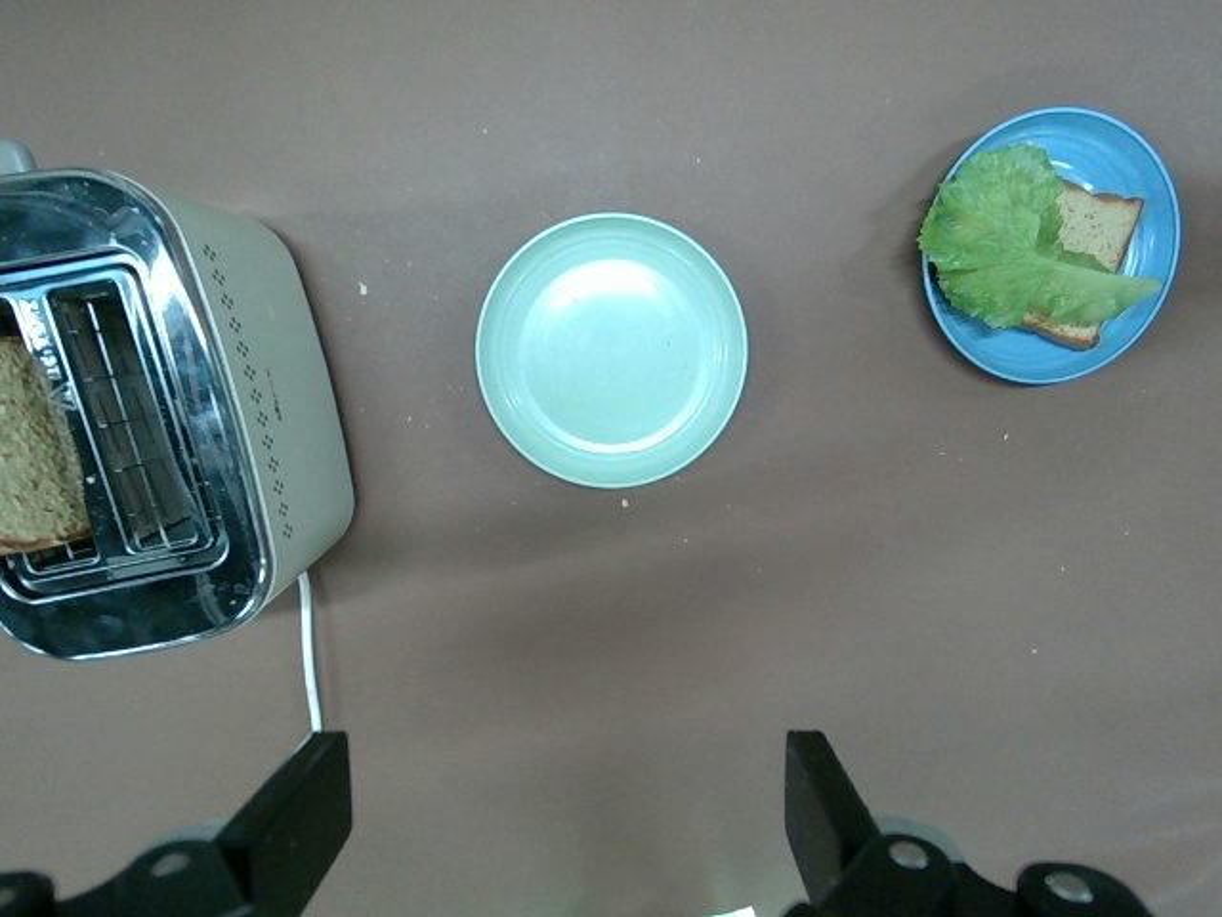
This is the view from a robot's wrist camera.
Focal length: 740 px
**Would it be wrong to say the toaster at (159, 306) is in the left half of the picture?**
No

**Is the claim 'the bread slice at (44, 514) is not on the left side of the photo' correct?**
No

